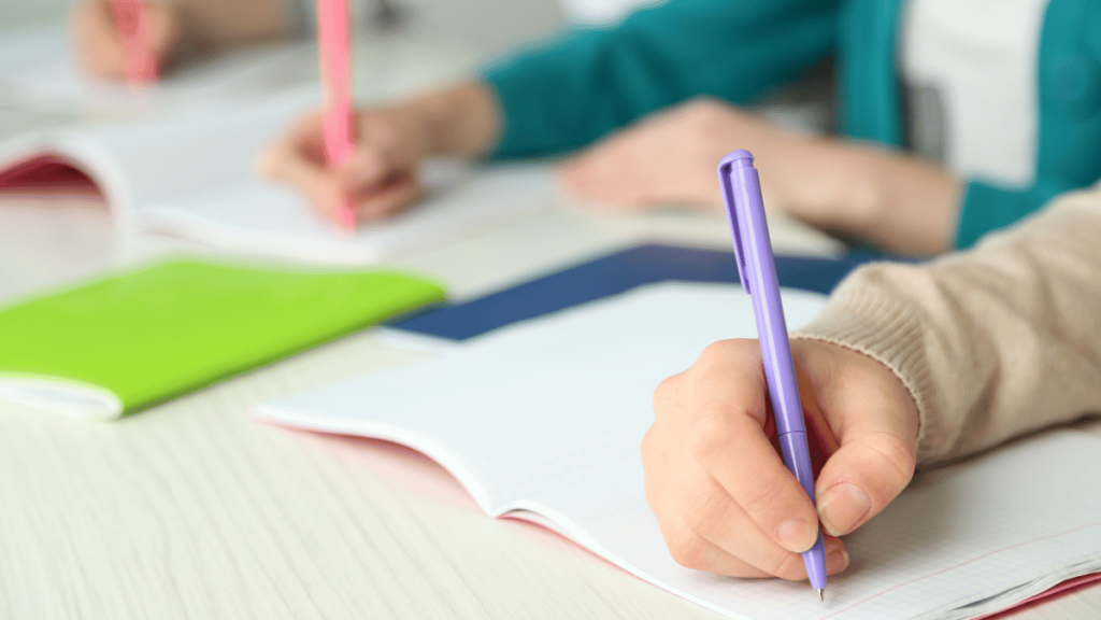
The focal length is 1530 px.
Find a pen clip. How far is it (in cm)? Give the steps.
Position in the image: (733, 215)
Edges: (726, 157), (745, 292)
Size in pixels = √((745 − 726)² + (292 − 157)²) = 136 px
Actual size ≈ 3.9 cm
Depth = focal length × actual size / size in pixels = 1530 × 3.9 / 136 = 43.9 cm
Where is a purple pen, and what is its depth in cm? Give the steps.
Position in the image: (769, 328)
Edges: (732, 153), (821, 596)
Size in pixels = √((821 − 732)² + (596 − 153)²) = 452 px
Actual size ≈ 13.1 cm
Depth = focal length × actual size / size in pixels = 1530 × 13.1 / 452 = 44.3 cm
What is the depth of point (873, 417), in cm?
46.1
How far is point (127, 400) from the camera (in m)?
0.604
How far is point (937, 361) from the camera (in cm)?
51.4
